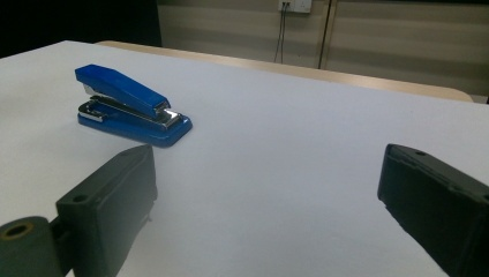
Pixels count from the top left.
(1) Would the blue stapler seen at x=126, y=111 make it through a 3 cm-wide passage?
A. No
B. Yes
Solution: A.
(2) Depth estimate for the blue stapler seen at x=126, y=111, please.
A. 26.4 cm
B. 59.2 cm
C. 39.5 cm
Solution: A.
